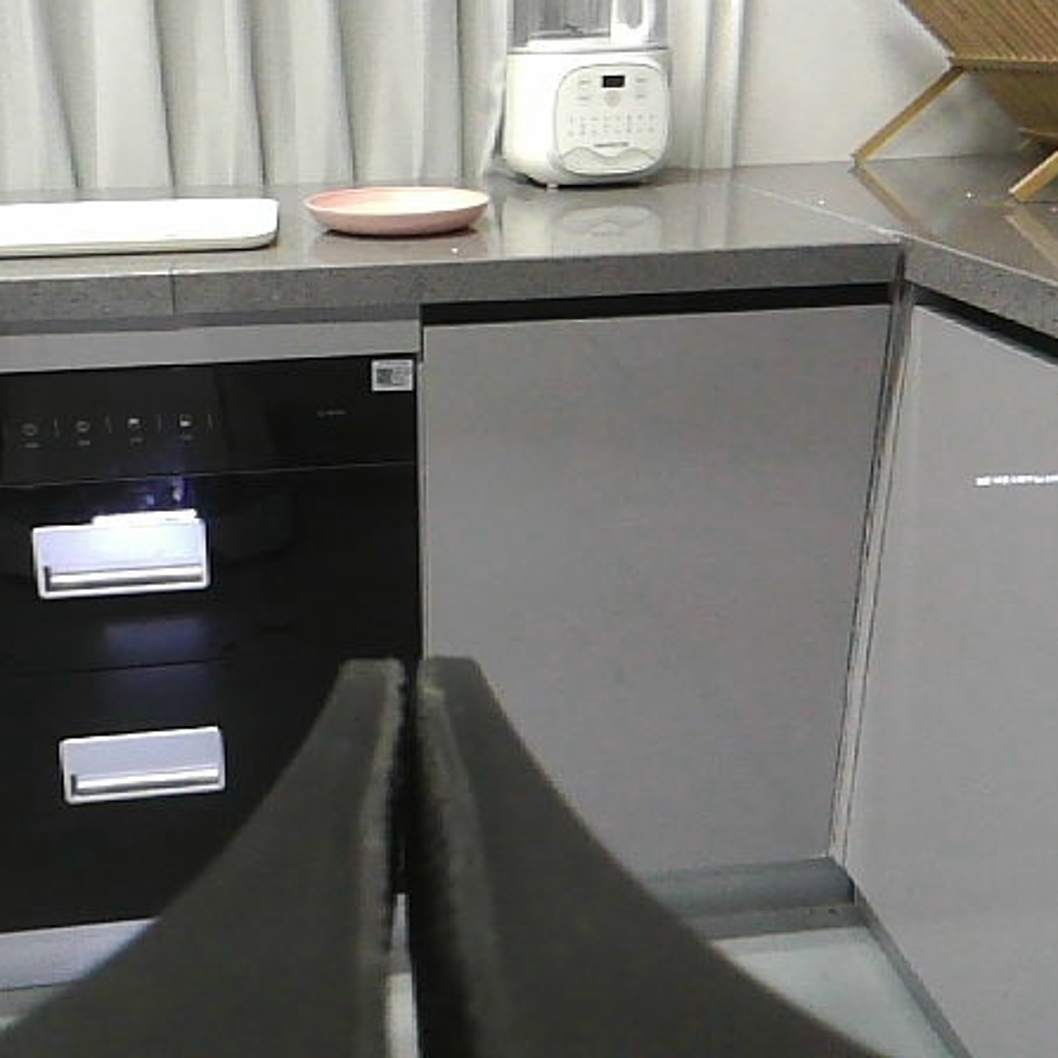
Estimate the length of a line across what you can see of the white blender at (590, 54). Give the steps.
Physical size: about 19.3 cm
Opposite edges: (507, 54), (666, 54)
Size in pixels = 666 - 507 = 159 px
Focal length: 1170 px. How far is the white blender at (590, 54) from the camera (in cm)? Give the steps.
Distance from the camera = focal length * physical size / size in pixels = 1170 * 19.3 / 159 = 142.0 cm
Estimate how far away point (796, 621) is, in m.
1.215
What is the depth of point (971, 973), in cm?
109.7
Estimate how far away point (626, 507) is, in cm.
116.6
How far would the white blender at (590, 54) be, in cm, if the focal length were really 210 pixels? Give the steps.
Distance from the camera = focal length * physical size / size in pixels = 210 * 19.3 / 159 = 25.5 cm
